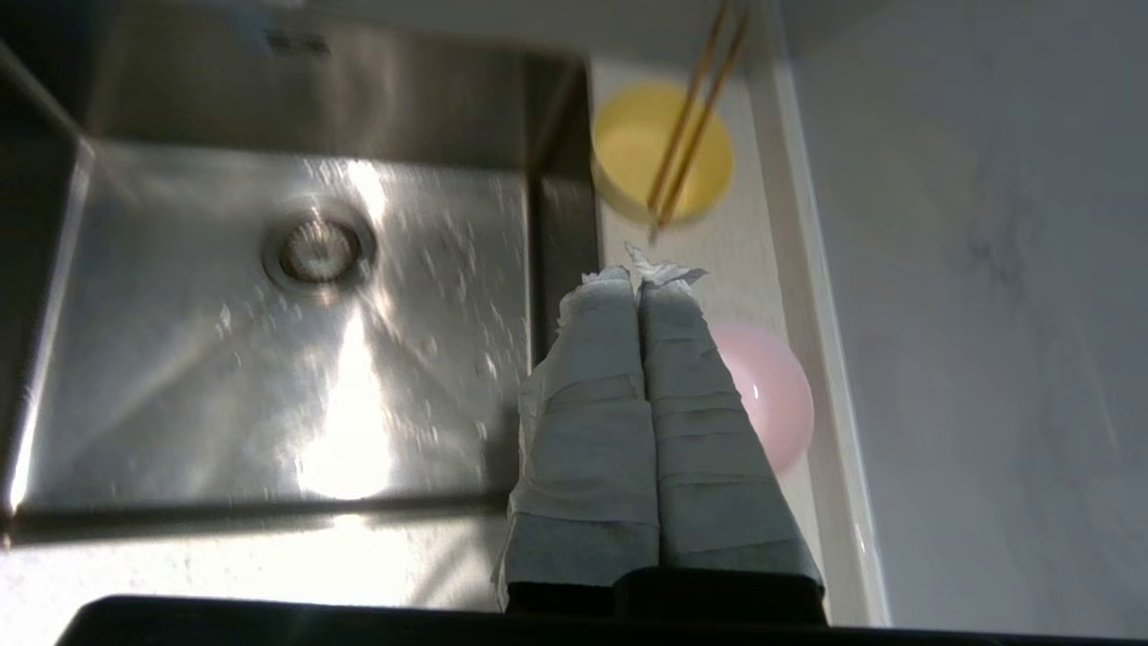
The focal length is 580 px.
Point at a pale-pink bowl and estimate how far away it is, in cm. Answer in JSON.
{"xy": [771, 395], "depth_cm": 44.4}
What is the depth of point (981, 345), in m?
0.352
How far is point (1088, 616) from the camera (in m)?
0.297
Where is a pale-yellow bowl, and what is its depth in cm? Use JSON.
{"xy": [656, 147], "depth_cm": 50.5}
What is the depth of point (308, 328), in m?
0.608
